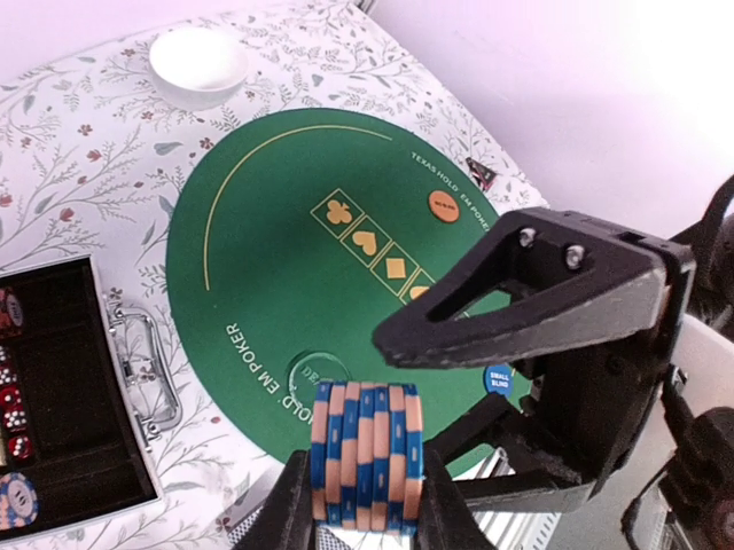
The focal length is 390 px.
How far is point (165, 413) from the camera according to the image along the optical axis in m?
0.276

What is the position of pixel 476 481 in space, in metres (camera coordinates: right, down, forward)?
(0.041, 0.076, 0.122)

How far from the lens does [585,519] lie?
1.401 feet

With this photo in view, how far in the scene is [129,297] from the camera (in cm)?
29.9

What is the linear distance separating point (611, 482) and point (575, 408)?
55.7 centimetres

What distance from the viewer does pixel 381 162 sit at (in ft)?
1.669

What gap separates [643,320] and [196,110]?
448mm

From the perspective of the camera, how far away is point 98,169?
0.324 m

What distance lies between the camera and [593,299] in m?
0.086

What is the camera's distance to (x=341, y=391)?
91 mm

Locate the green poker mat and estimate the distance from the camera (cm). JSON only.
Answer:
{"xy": [274, 228], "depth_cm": 39.2}

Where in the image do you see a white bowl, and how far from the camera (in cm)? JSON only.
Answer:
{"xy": [197, 60], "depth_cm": 39.3}

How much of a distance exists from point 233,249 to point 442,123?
1.427ft

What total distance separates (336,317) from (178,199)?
0.197 metres

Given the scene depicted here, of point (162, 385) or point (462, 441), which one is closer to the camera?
point (462, 441)

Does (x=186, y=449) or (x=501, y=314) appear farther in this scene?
(x=186, y=449)

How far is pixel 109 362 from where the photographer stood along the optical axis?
0.794 feet

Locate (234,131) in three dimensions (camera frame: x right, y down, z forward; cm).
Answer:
(-15.0, -16.1, 42.0)

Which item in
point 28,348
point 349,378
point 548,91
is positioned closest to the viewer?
point 28,348
